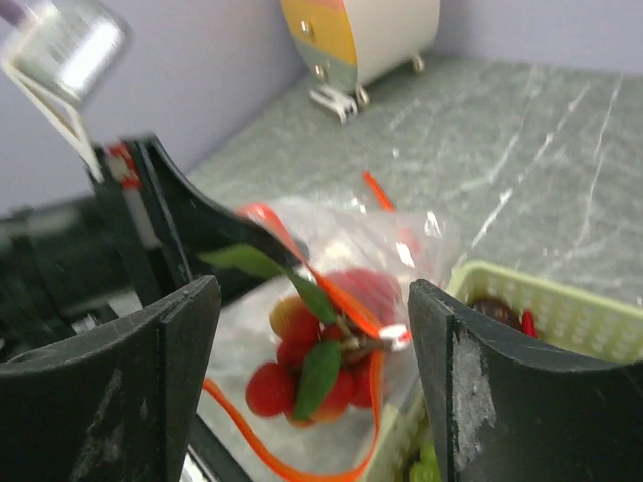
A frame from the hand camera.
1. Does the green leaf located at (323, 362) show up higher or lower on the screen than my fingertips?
lower
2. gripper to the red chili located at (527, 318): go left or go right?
right
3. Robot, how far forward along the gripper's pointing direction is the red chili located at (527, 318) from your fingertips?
8 cm
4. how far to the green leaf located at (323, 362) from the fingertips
12 cm
